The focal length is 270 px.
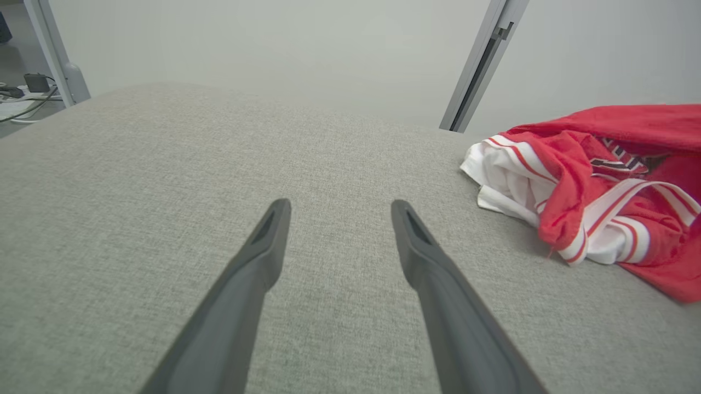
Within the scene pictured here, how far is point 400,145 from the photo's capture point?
30.8cm

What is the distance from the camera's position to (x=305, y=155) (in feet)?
0.847

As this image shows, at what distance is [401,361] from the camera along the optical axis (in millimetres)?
135

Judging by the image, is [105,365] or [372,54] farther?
[372,54]

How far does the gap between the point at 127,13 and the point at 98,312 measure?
0.755 m

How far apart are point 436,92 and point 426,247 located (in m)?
0.632

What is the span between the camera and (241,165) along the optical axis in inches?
9.11

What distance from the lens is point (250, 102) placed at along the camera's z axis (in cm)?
35.0

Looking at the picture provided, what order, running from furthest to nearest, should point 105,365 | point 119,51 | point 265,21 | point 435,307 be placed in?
1. point 119,51
2. point 265,21
3. point 105,365
4. point 435,307

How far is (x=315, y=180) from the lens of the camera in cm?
23.0

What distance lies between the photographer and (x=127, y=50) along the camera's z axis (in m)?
0.636

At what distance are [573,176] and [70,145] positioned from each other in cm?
41.8

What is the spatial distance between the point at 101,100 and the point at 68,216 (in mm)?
215

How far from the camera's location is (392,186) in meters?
0.239

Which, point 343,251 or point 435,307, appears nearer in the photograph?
point 435,307

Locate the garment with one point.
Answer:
(592, 180)

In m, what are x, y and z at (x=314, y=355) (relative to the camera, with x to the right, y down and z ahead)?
(-0.017, 0.082, 0.131)

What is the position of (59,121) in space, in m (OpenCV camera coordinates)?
(-0.298, -0.070, 0.260)
